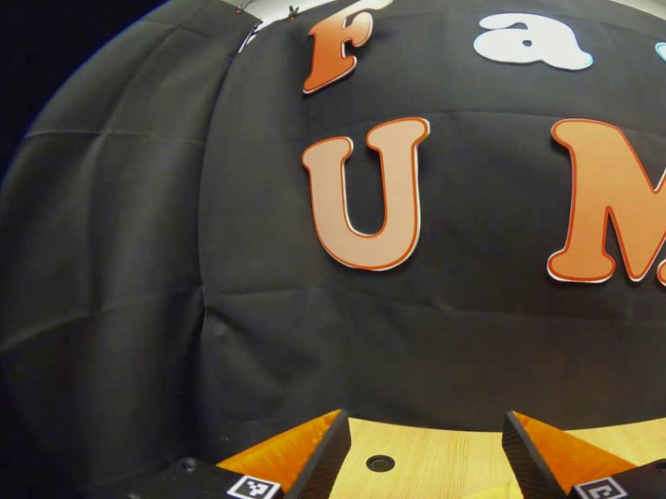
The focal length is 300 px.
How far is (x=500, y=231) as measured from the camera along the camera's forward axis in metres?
0.432

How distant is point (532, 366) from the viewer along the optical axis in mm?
426

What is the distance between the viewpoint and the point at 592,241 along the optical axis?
34.2 centimetres

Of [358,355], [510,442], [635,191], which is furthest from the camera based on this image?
[358,355]

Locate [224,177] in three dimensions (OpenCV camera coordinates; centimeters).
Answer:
(-27.0, -19.8, 67.0)

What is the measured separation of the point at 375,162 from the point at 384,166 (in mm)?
35

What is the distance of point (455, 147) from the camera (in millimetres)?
459

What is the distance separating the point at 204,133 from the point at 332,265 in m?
0.516

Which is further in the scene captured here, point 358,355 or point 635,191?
point 358,355

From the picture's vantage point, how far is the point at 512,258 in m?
0.426

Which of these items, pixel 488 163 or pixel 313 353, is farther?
pixel 313 353

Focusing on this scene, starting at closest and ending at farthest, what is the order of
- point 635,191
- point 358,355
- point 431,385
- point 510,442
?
point 510,442 → point 635,191 → point 431,385 → point 358,355

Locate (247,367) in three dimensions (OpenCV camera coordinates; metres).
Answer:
(-0.240, 0.321, 0.694)

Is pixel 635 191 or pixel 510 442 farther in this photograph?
pixel 635 191

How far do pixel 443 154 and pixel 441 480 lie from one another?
0.684m

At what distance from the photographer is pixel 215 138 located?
0.664 m

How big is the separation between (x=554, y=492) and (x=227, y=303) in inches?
28.25

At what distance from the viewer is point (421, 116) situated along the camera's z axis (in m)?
0.488

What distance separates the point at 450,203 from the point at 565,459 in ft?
1.532

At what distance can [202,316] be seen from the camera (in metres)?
0.689

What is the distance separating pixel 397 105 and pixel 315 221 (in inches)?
12.97

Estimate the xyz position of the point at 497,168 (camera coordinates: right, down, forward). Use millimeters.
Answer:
(258, -163, 423)

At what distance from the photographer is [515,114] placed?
39.4 centimetres
